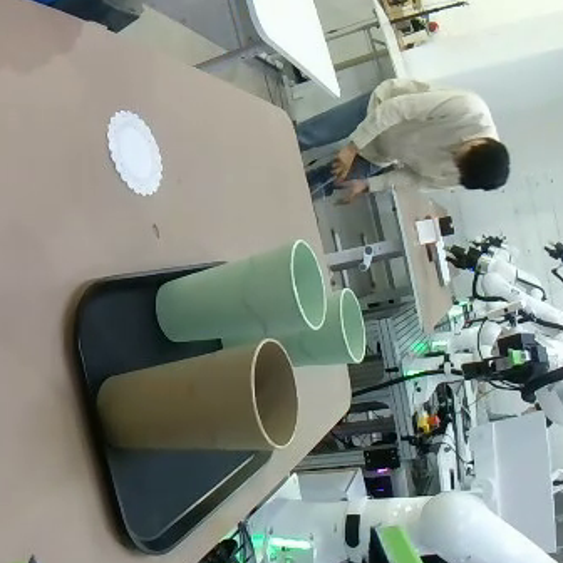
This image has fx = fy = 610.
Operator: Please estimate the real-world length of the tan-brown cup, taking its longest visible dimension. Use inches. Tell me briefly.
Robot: I make the tan-brown cup about 6.5 inches.
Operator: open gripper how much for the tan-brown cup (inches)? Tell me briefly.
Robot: The tan-brown cup: about 2.8 inches.
